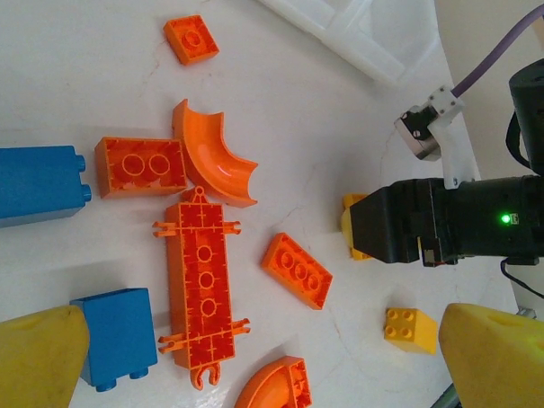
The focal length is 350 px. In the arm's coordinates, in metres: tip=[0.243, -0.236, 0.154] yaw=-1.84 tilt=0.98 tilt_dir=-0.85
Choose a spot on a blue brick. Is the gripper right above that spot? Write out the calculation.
Blue brick: pixel (29, 183)
Going straight down, the gripper lands at: (124, 316)
Gap right in the image ≈ -0.050 m
Gap up in the image ≈ 0.058 m
Image right, in the arm's axes = (cos(yaw), sin(yaw)) = (cos(-1.84), sin(-1.84)) = (-0.266, -0.964)
Image up, in the arm's axes = (-sin(yaw), cos(yaw)) = (0.964, -0.266)
Move = gap right × image right + gap up × image up = -0.050 × (-0.266, -0.964) + 0.058 × (0.964, -0.266) = (0.069, 0.033) m
Goal = tip + move = (0.243, -0.236) + (0.069, 0.033) = (0.312, -0.203) m
Length of the move = √(0.069² + 0.033²) = 0.076 m
Lined up (within 0.02 m)? 0.076 ≥ 0.02, so no
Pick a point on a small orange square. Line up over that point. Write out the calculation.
Small orange square: pixel (189, 37)
Going straight down, the gripper lands at: (124, 316)
Gap right in the image ≈ 0.032 m
Gap up in the image ≈ 0.199 m
Image right, in the arm's axes = (cos(yaw), sin(yaw)) = (cos(-1.84), sin(-1.84)) = (-0.266, -0.964)
Image up, in the arm's axes = (-sin(yaw), cos(yaw)) = (0.964, -0.266)
Move = gap right × image right + gap up × image up = 0.032 × (-0.266, -0.964) + 0.199 × (0.964, -0.266) = (0.183, -0.084) m
Goal = tip + move = (0.243, -0.236) + (0.183, -0.084) = (0.426, -0.320) m
Length of the move = √(0.183² + (-0.084)²) = 0.201 m
Lined up to begin with (within 0.02 m)? 0.201 ≥ 0.02, so no
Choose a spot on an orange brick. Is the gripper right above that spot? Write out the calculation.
Orange brick: pixel (287, 261)
Going straight down, the gripper lands at: (124, 316)
Gap right in the image ≈ 0.131 m
Gap up in the image ≈ 0.038 m
Image right, in the arm's axes = (cos(yaw), sin(yaw)) = (cos(-1.84), sin(-1.84)) = (-0.266, -0.964)
Image up, in the arm's axes = (-sin(yaw), cos(yaw)) = (0.964, -0.266)
Move = gap right × image right + gap up × image up = 0.131 × (-0.266, -0.964) + 0.038 × (0.964, -0.266) = (0.002, -0.136) m
Goal = tip + move = (0.243, -0.236) + (0.002, -0.136) = (0.245, -0.372) m
Length of the move = √(0.002² + (-0.136)²) = 0.136 m
Lined up (within 0.02 m)? 0.136 ≥ 0.02, so no
